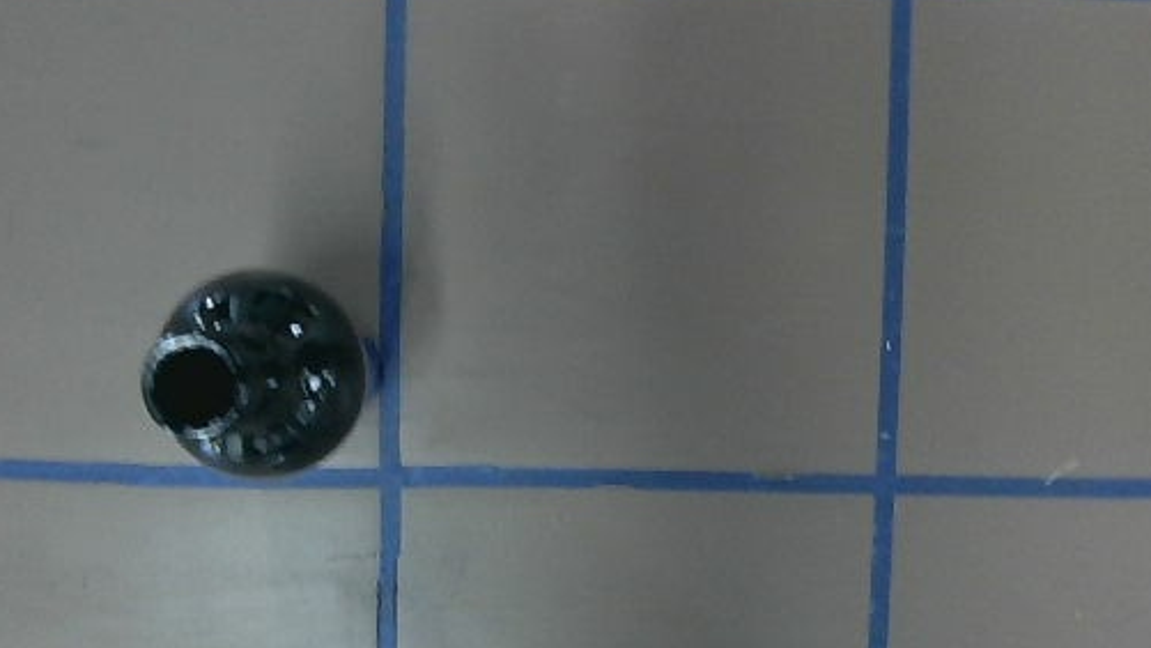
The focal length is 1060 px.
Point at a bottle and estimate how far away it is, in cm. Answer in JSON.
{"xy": [258, 359], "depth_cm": 33.9}
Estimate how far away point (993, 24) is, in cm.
50.5
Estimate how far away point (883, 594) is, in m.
0.519
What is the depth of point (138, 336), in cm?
50.7
